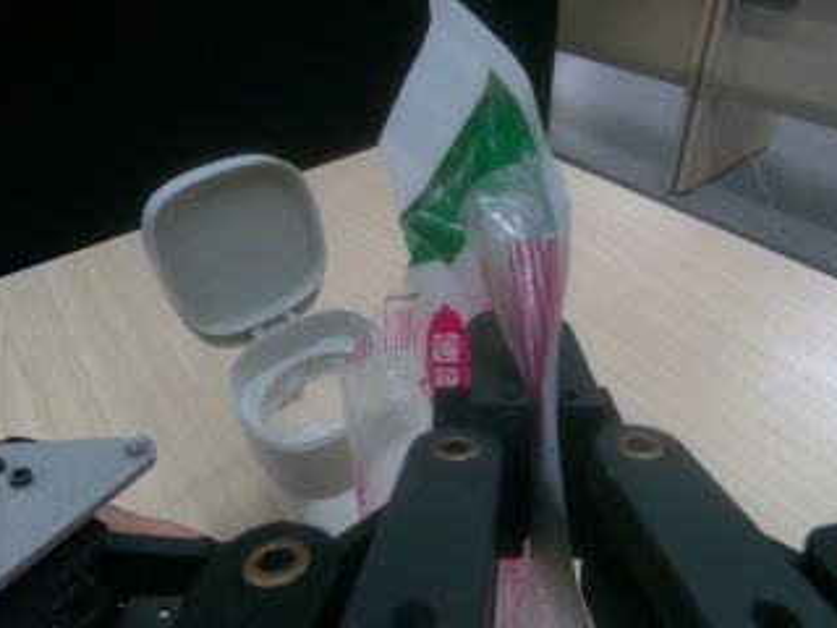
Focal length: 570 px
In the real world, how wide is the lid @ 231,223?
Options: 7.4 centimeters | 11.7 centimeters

7.4 centimeters

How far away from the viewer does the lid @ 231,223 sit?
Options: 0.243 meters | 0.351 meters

0.243 meters

